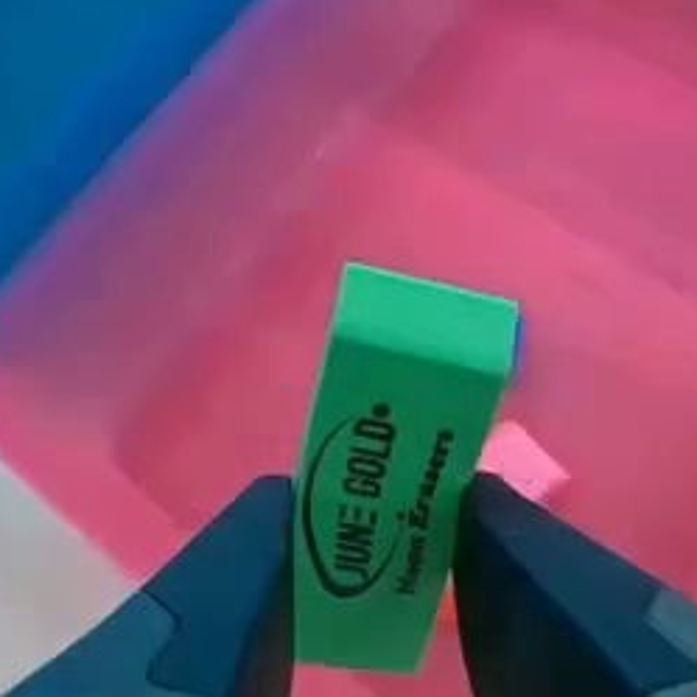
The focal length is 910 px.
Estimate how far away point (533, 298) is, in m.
0.274
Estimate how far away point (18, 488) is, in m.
0.292
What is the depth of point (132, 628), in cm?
6.8
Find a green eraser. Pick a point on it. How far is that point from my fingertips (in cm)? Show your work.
Where the fingertips would meet: pixel (384, 513), depth ≈ 10.9 cm
Green eraser: pixel (398, 468), depth ≈ 9.5 cm
Ahead = object depth − fingertip depth = 9.5 − 10.9 = -1.4 cm
Right of the fingertips ≈ 0.0 cm
Down from the fingertips ≈ -0.7 cm
Total distance = √(ahead² + right² + down²) = √((-1.4)² + 0.0² + (-0.7)²) = 1.6 cm
